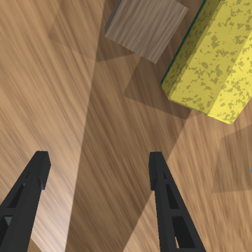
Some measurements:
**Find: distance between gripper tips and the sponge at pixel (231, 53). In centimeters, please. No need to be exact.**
13

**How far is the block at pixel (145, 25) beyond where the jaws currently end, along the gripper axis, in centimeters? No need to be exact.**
8

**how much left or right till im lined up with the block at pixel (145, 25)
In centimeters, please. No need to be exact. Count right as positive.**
3

